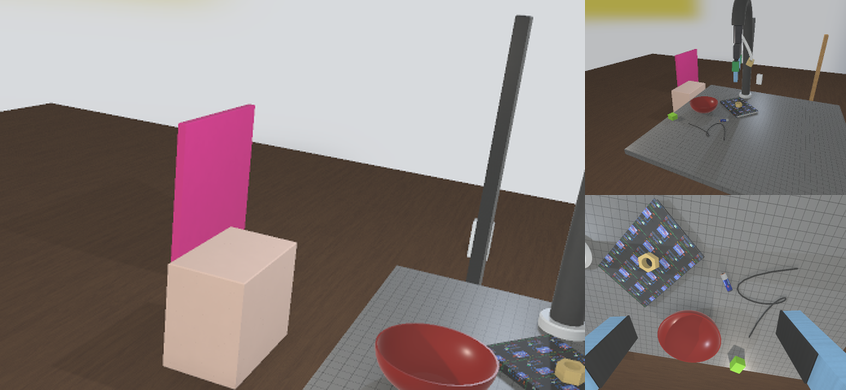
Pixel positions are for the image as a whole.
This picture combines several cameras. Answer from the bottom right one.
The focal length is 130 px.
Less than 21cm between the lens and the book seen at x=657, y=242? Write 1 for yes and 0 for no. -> 0
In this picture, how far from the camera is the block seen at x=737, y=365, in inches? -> about 17.0in
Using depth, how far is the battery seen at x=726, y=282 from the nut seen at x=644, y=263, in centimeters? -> about 20.2cm
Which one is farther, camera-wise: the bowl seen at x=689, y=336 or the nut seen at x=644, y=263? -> the bowl
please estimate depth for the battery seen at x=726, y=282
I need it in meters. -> about 0.335m
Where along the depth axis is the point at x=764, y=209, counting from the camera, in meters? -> about 0.280m
